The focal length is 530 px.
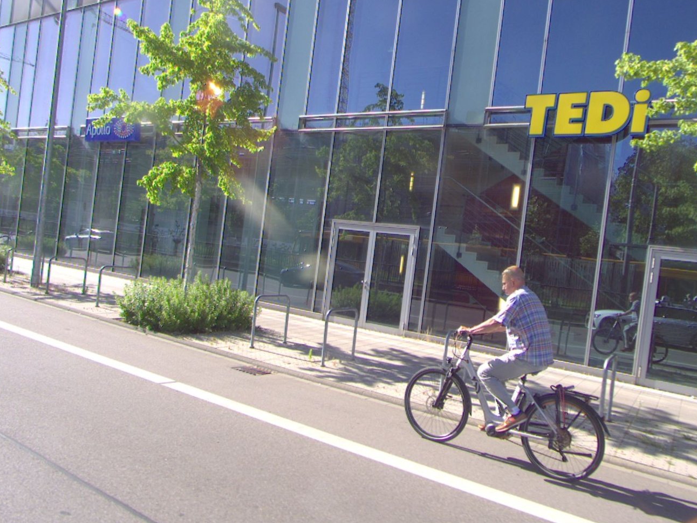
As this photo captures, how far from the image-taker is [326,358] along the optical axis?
8135mm

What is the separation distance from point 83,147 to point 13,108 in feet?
18.1

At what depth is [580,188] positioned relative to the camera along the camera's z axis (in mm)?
9953

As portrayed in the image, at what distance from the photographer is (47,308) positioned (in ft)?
35.8

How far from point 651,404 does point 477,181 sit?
9931 millimetres

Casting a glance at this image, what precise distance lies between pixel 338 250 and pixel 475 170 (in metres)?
6.04

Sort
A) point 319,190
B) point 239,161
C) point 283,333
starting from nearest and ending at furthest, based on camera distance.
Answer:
point 283,333 → point 239,161 → point 319,190

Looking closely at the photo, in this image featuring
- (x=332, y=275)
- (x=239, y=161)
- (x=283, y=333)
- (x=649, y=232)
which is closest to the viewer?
(x=649, y=232)

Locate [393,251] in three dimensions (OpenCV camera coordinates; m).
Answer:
(3.21, -0.67, 37.20)

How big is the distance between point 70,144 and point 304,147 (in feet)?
36.3

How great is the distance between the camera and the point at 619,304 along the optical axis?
9457mm

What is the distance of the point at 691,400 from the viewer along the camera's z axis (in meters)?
8.36

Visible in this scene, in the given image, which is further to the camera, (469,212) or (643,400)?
(469,212)

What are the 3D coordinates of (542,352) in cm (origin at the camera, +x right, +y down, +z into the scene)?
(170, 77, 455)

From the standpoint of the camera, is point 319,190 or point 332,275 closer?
point 332,275

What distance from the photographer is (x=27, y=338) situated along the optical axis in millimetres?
7733

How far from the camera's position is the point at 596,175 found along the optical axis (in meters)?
9.71

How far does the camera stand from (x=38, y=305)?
435 inches

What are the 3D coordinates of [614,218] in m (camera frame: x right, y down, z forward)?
(4.90, -0.76, 9.57)

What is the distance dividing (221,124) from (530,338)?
744 cm

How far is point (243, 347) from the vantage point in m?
9.03

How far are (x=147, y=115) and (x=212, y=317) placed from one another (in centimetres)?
407

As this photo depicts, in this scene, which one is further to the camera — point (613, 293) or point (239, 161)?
point (239, 161)
